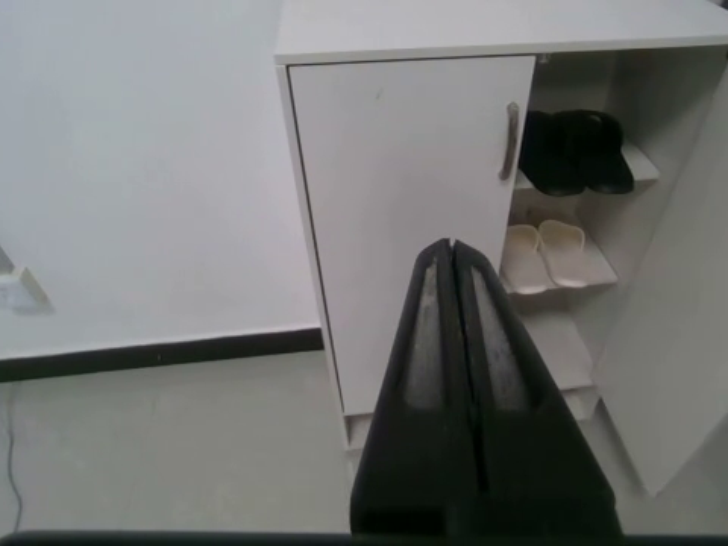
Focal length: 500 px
depth of the surface at 276,112 76.8 centimeters.
At what distance from the camera does the surface at 662,141 appear? Somewhere near 63.9 centimeters.
Estimate the distance from the camera to the surface at 15,178. I'd say 82.1 centimeters.
Distance from camera to the surface at 163,326: does it exceed 200 centimeters? (Y/N) N
